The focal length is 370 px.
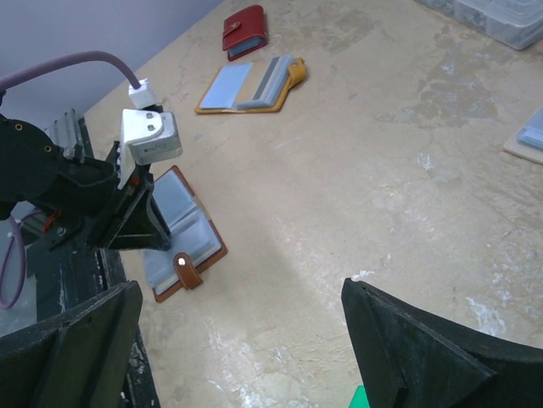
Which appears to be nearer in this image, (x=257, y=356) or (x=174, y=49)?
(x=257, y=356)

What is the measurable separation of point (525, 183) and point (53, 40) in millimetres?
816

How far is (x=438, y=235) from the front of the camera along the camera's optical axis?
0.337 metres

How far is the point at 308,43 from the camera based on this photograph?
57.2 cm

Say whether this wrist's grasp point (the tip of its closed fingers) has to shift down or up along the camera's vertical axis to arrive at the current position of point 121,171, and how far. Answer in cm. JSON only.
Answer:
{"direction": "up", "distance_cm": 6.7}

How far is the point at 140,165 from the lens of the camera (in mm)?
324

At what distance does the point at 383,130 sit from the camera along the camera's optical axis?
425mm

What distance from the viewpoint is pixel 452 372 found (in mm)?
73

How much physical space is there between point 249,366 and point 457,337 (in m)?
0.290

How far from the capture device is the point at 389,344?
0.339 feet

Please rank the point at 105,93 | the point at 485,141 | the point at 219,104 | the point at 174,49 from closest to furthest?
the point at 485,141, the point at 219,104, the point at 174,49, the point at 105,93

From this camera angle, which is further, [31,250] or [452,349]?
[31,250]

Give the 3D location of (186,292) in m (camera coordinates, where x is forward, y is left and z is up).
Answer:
(0.414, 0.098, -0.101)

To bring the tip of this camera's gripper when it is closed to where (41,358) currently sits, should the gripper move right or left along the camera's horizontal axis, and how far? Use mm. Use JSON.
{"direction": "left", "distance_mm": 36}

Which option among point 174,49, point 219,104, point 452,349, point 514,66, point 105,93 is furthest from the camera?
point 105,93

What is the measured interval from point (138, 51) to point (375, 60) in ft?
1.775

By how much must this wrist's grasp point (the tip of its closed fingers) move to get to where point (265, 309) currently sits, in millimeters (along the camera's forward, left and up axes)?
(219, -6, -67)

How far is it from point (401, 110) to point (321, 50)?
0.610 ft

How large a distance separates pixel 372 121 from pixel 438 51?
12.1 centimetres

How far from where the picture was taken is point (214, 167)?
1.674 ft

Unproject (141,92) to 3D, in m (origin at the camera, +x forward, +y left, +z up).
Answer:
(0.314, 0.114, 0.097)

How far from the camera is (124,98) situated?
0.742m

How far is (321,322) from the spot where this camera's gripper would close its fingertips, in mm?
211

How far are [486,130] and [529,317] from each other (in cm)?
18.3

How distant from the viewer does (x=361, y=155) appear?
0.419m

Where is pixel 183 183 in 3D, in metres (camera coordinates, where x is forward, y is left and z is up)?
(0.497, 0.121, 0.028)
